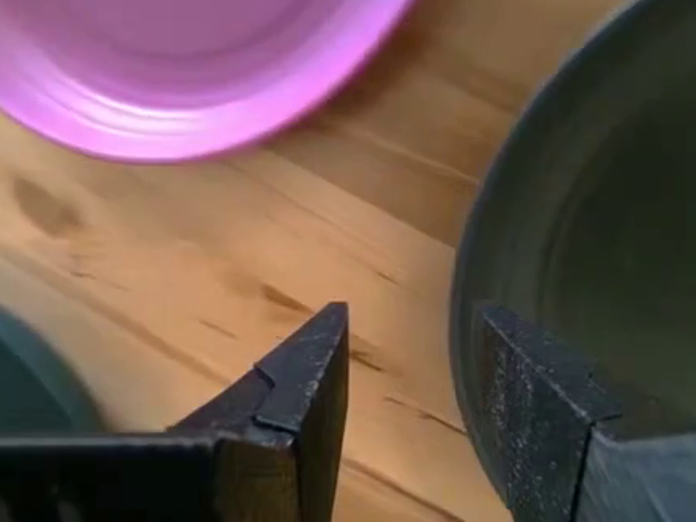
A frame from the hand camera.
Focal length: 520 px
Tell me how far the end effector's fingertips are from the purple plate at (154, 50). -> Approx. 131mm
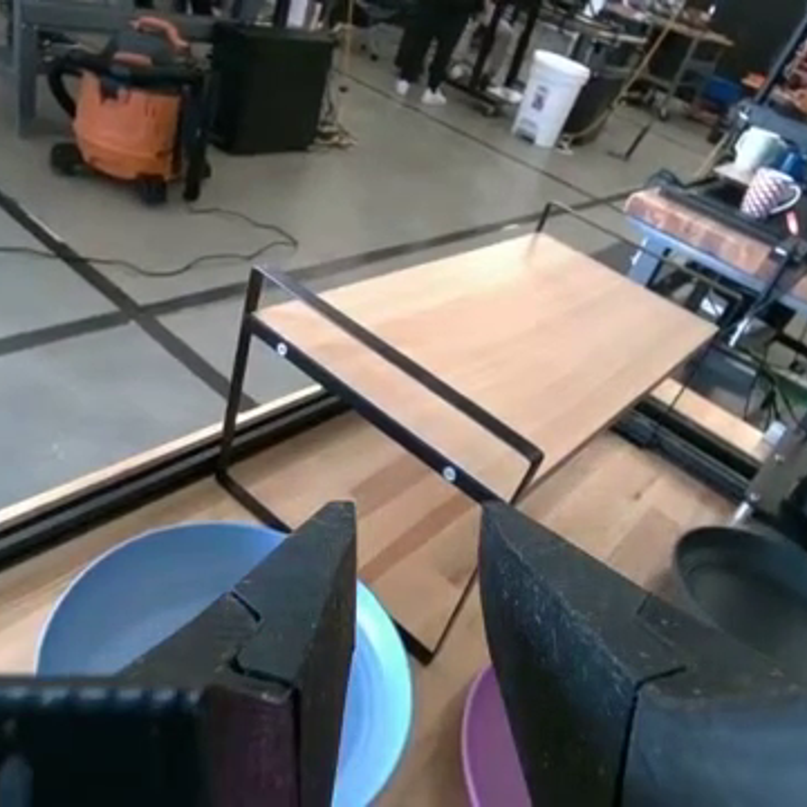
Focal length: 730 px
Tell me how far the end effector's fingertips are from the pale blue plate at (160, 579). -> Approx. 358mm
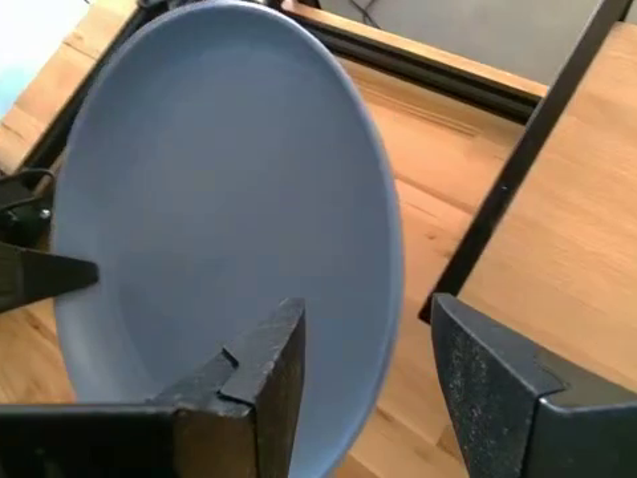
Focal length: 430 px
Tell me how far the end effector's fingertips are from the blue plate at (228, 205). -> Approx. 103mm
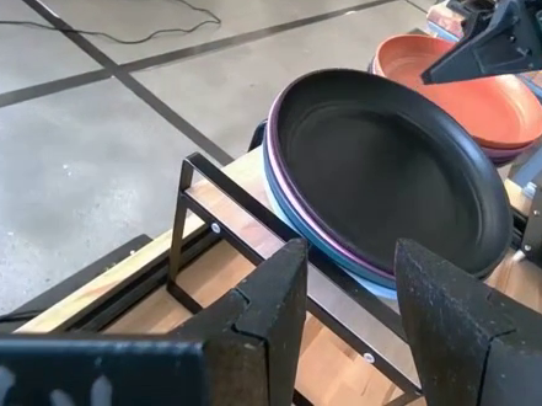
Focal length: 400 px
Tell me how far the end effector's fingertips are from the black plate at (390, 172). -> Approx. 209mm
